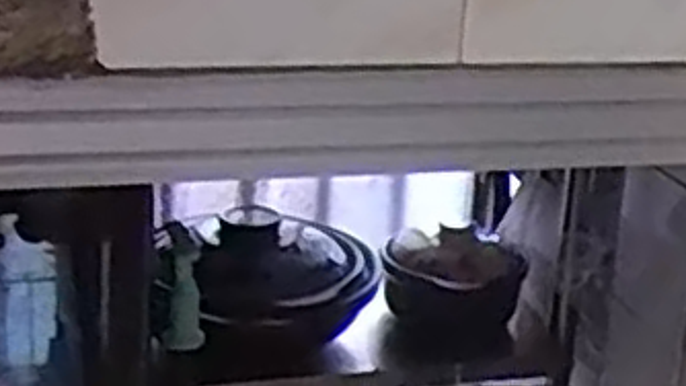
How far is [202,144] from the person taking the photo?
714 mm

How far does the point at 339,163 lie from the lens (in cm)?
74.9

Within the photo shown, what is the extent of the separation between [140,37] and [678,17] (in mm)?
341

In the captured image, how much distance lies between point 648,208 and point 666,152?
32.0 cm

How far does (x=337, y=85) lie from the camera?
72.0 cm

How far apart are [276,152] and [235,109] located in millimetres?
41

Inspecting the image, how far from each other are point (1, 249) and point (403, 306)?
0.417 metres

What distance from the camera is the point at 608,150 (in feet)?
2.599

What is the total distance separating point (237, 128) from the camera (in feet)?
2.345

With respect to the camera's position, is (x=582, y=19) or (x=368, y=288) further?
(x=368, y=288)

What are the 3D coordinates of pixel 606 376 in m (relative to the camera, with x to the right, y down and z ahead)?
(0.267, 0.186, 1.201)

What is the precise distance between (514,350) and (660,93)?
1.959ft

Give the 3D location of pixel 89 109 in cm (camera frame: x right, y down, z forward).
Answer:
(-14.5, -4.8, 69.0)

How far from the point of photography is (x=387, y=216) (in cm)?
149.7

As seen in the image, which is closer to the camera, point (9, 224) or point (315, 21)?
point (315, 21)

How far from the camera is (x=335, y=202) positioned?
1504mm

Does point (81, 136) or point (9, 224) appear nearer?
point (81, 136)

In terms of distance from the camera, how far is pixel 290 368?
4.000 feet

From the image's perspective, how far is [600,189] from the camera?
3.828 ft

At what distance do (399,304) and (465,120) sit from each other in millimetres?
562

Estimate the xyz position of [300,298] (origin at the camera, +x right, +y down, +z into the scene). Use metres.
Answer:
(-0.040, 0.102, 1.165)
